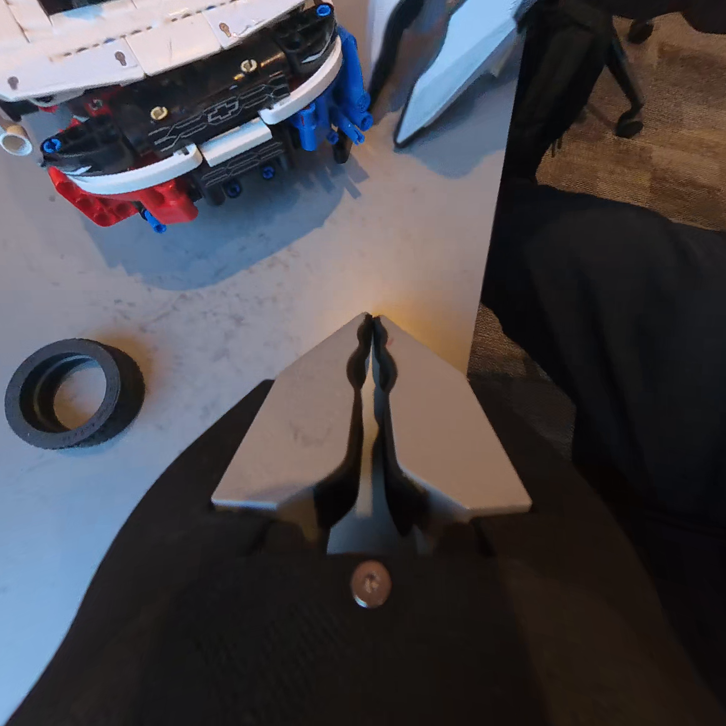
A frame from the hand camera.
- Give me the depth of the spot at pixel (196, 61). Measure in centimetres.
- 11 centimetres or so.
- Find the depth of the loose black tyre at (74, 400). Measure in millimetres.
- Approximately 146 millimetres.
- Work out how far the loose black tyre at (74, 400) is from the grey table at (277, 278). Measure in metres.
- roughly 0.10 metres
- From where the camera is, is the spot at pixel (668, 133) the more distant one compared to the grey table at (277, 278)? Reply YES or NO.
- YES
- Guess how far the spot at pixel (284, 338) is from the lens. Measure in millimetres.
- Close to 153 millimetres.
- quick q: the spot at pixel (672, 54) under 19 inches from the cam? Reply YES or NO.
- NO
